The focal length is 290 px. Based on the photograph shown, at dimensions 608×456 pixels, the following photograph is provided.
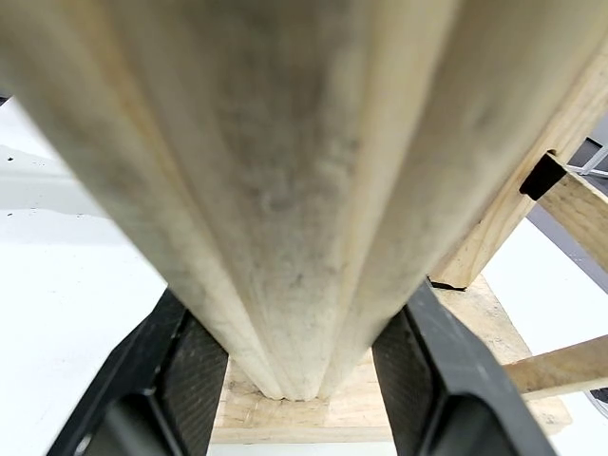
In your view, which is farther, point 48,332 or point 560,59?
point 48,332

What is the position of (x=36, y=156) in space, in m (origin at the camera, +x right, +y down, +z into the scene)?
(-0.259, -0.087, 0.279)

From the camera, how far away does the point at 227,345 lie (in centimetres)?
7.2

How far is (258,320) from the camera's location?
0.063 meters

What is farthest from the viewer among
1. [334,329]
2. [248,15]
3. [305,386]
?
[305,386]

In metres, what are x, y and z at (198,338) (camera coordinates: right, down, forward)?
(-0.023, 0.021, 0.064)

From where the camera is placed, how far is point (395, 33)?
0.032m

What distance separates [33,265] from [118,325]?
0.081m

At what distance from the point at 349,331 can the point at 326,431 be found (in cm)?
7.4

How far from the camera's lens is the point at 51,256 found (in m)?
0.206

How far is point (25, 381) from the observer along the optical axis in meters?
0.150

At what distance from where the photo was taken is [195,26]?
31 mm

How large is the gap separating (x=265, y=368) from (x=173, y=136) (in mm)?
67

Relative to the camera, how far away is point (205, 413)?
6.7 cm

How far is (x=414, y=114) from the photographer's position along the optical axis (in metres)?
0.038

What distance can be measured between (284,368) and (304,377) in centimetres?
1.2

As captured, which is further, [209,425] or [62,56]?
[209,425]

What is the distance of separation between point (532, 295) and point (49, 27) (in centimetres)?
35.2

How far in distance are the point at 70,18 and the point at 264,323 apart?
56mm

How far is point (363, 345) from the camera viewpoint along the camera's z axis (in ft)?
0.243

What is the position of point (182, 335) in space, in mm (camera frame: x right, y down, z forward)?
(-25, 19, 60)

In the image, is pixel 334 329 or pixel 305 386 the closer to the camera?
pixel 334 329

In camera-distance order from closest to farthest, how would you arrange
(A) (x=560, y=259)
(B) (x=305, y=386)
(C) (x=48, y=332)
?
(B) (x=305, y=386)
(C) (x=48, y=332)
(A) (x=560, y=259)
